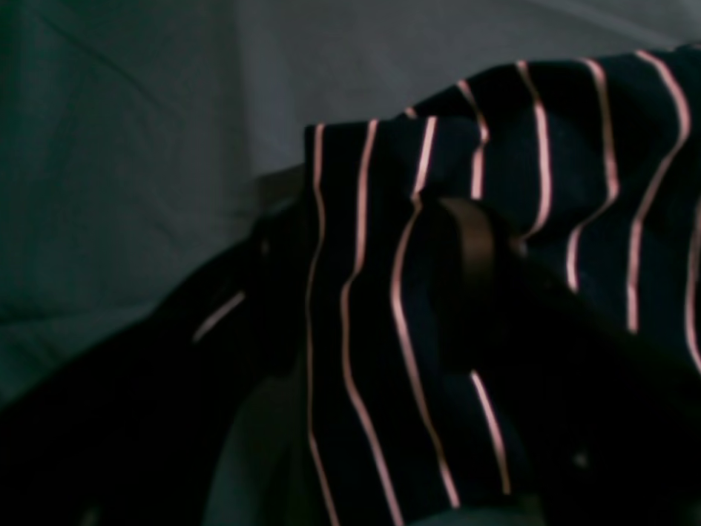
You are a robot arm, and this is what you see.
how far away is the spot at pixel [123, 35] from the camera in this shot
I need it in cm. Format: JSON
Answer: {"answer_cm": 26.3}
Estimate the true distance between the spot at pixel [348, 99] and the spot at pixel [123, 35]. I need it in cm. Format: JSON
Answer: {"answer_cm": 15.1}
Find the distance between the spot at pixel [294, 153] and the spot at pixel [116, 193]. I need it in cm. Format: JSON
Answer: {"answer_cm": 10.6}
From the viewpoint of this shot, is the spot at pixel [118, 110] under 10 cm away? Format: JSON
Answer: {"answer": false}
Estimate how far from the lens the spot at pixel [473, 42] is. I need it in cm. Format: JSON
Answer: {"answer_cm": 22.4}
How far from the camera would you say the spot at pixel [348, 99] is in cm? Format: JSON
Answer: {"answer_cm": 23.0}
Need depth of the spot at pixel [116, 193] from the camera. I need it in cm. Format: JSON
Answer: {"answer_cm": 24.4}
